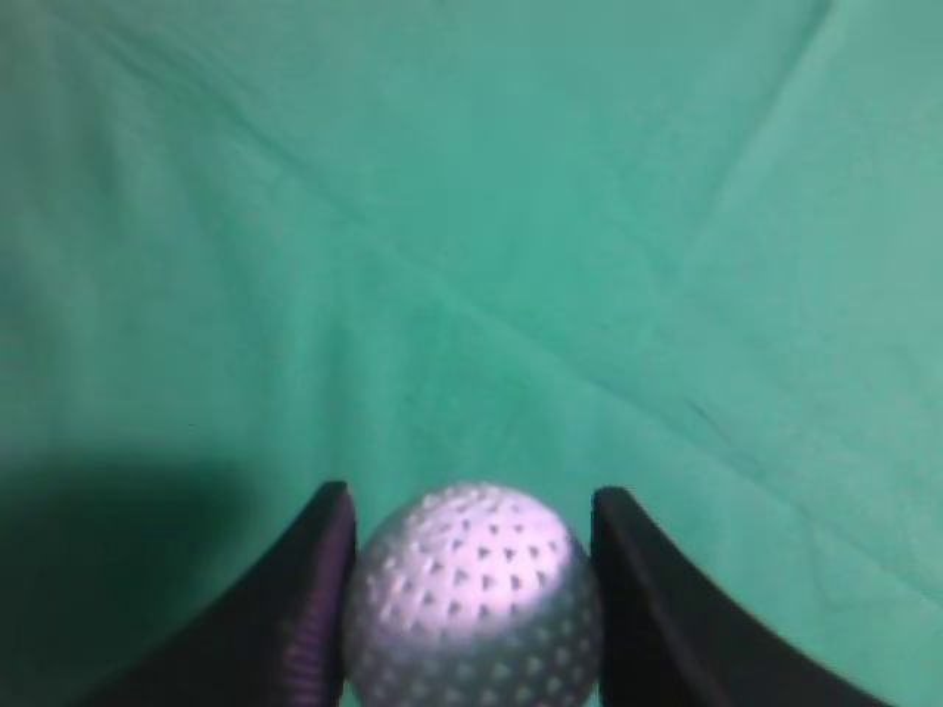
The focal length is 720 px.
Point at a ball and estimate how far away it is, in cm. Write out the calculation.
Position in the image: (473, 610)
Edge pixels: (348, 595), (598, 595)
Size in the image = 598 - 348 = 250 px
Physical size ≈ 3.5 cm
Distance = focal length × physical size / size in the image = 720 × 3.5 / 250 = 10.1 cm
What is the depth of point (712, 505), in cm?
24.2
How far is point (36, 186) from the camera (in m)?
0.272
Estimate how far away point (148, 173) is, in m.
0.268
